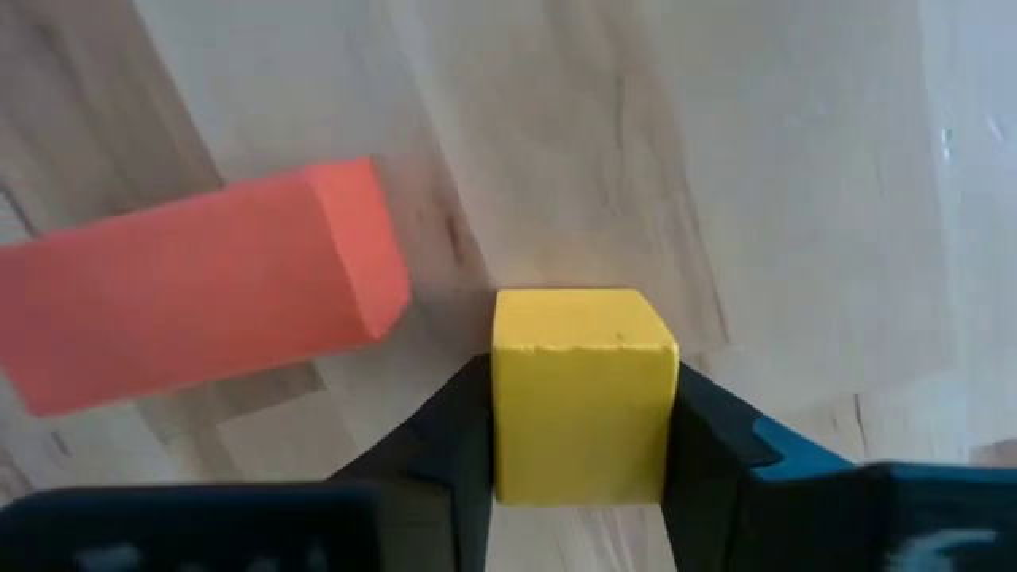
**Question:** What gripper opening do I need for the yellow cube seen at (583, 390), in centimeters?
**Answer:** 2.9 centimeters

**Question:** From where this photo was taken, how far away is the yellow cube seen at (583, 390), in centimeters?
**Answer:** 8.3 centimeters

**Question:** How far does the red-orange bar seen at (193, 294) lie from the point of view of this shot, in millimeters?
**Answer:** 79 millimeters

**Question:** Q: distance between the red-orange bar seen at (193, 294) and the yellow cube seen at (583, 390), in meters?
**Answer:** 0.063 meters

